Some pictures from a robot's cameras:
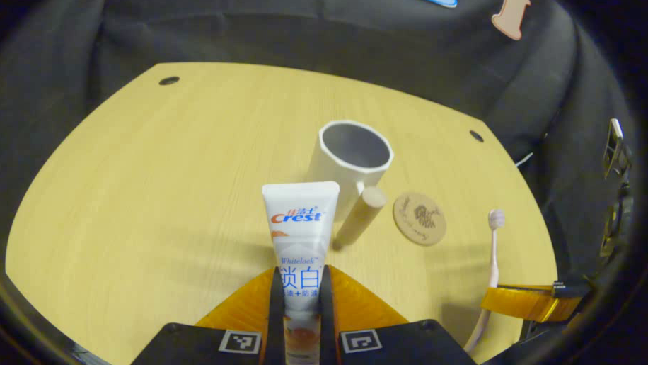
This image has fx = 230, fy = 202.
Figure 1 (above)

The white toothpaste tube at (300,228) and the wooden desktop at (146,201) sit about 273 mm from each other.
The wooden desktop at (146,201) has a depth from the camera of 246 mm.
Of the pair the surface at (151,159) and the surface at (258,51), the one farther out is the surface at (258,51).
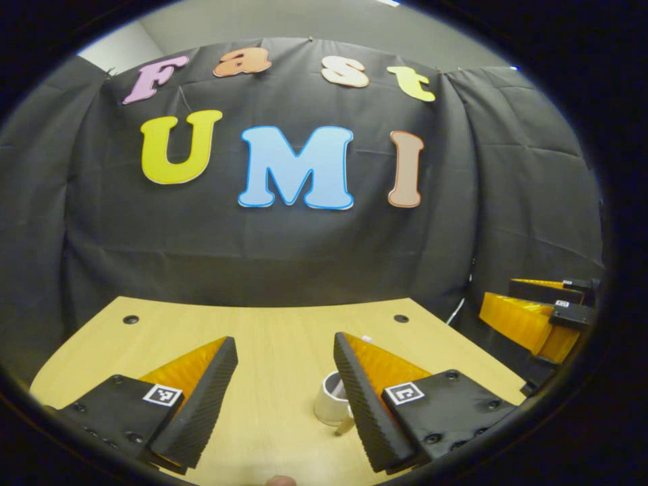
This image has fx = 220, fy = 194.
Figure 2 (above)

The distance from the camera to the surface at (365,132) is 710 mm.
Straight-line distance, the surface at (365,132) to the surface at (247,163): 459 mm.
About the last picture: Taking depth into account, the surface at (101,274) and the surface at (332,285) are 1032 mm apart.
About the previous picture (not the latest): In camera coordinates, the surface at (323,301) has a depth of 101 mm.
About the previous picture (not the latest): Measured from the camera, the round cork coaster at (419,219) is 330 mm away.
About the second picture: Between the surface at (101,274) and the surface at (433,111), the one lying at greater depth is the surface at (433,111).
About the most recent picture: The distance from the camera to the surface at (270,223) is 754 mm.
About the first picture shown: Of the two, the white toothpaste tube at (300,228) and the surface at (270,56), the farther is the surface at (270,56).
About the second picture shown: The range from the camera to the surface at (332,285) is 804 mm.
